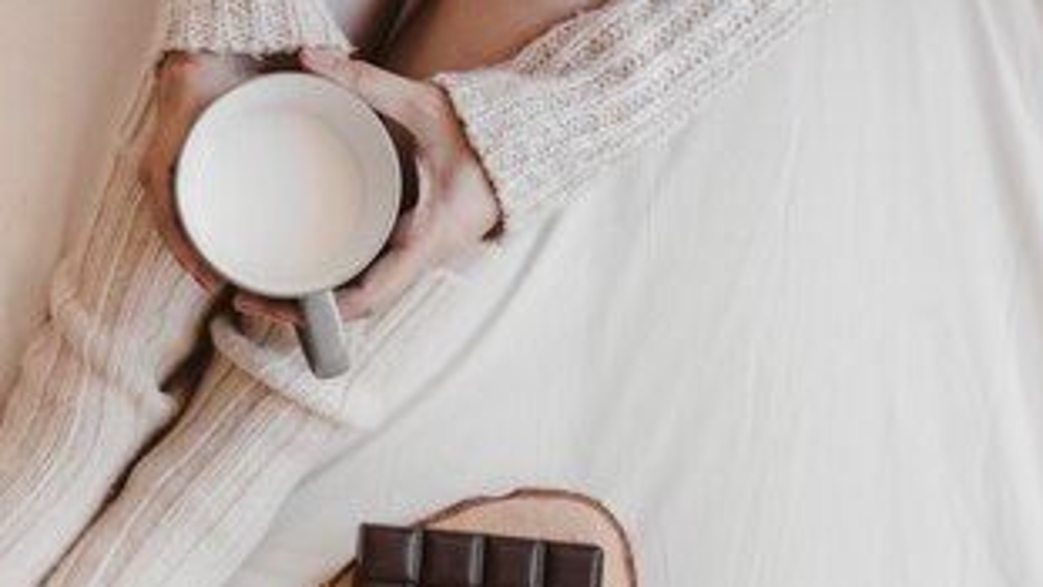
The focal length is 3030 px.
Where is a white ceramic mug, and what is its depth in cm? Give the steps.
Pixel: (293, 196)
Edge pixels: (263, 75), (330, 377)
Apparent size = √((330 − 263)² + (377 − 75)²) = 309 px
True size ≈ 11.5 cm
Depth = focal length × true size / apparent size = 3030 × 11.5 / 309 = 112.8 cm
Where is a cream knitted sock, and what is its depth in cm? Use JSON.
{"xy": [11, 481], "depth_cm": 125.2}
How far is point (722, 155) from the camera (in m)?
1.269
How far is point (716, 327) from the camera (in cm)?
125.6
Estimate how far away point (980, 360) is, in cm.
124.3
